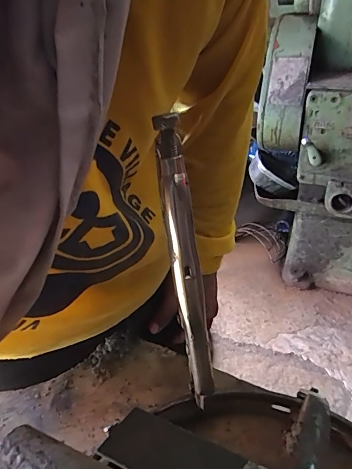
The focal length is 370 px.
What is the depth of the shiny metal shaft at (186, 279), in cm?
20.6
